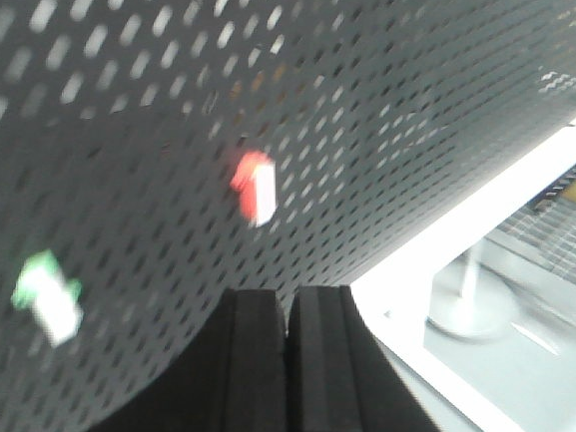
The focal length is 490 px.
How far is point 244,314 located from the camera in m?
0.098

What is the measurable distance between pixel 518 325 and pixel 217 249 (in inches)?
51.33

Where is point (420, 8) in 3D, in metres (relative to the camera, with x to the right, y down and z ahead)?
(0.093, -0.146, 0.342)

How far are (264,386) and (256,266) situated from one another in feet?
0.916

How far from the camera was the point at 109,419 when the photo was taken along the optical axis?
6.8cm

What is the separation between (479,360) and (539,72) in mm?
1006

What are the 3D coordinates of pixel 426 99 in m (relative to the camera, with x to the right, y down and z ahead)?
(0.113, -0.096, 0.400)

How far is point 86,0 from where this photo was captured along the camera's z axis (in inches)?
8.02

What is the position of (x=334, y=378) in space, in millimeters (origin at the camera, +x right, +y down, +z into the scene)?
(7, 26, 80)

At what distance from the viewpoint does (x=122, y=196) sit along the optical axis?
0.846 ft

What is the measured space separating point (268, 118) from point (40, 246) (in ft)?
0.466

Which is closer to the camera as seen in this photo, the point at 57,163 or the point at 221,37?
the point at 57,163

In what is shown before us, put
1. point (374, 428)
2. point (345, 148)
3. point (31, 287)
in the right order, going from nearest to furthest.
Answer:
point (374, 428) → point (31, 287) → point (345, 148)

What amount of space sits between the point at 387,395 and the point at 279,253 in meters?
0.293

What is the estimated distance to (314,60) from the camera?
298 mm

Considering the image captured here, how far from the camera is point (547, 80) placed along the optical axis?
0.542 metres

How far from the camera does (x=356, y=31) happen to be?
31.0 centimetres

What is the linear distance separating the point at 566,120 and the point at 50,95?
2.083 feet

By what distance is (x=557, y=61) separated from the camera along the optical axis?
1.751ft

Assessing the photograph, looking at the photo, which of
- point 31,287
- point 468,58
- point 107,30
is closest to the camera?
point 107,30

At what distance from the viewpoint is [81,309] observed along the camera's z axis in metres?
0.278

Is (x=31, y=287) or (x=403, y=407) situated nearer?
(x=403, y=407)

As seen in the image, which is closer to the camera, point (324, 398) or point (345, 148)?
point (324, 398)
